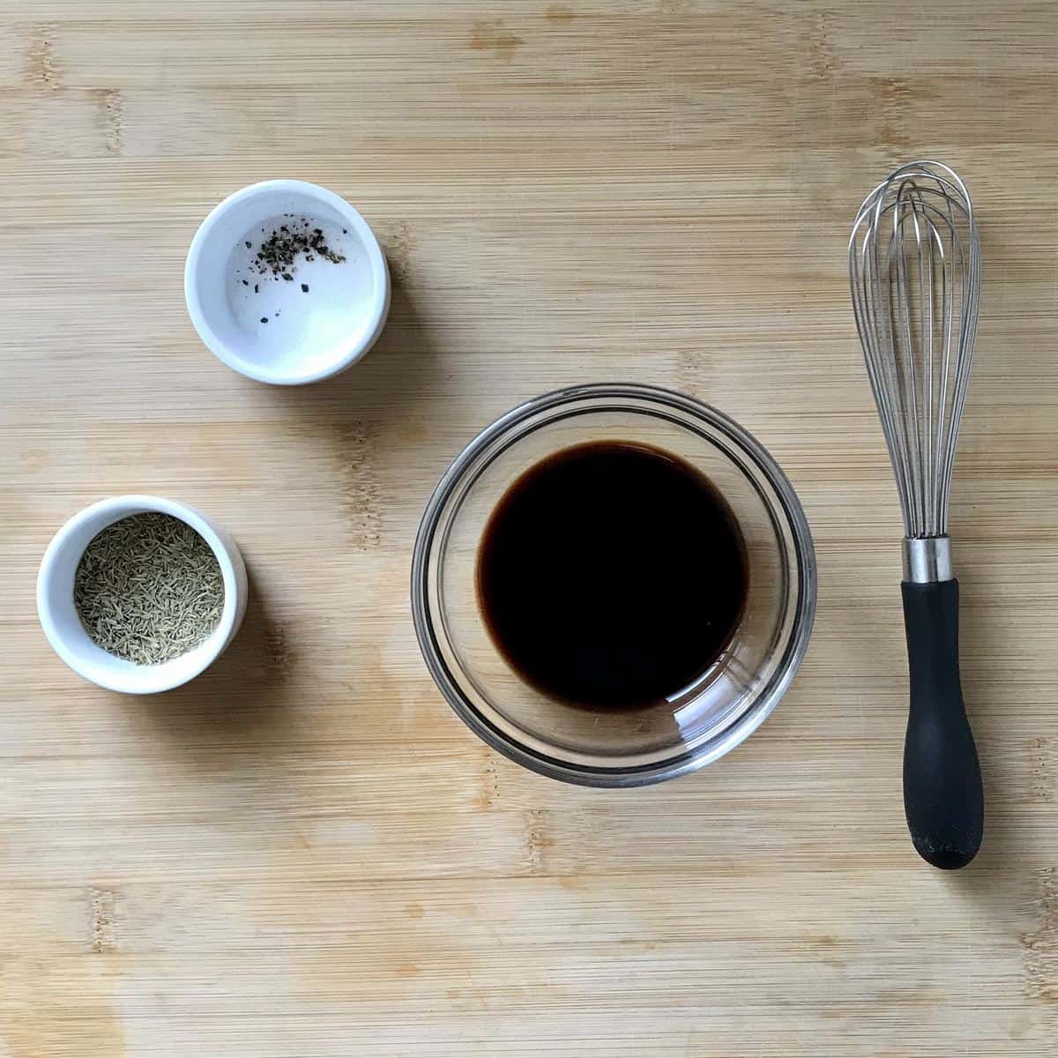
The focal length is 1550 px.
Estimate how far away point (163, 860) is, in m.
0.532
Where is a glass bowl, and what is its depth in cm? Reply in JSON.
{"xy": [628, 728], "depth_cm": 50.2}
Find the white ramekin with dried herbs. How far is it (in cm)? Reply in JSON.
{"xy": [141, 592], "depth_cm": 52.2}
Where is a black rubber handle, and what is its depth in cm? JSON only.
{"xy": [938, 733], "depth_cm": 50.1}
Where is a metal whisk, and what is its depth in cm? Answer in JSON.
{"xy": [922, 451], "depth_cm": 52.0}
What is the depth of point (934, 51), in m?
0.517
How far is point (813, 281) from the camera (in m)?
0.521
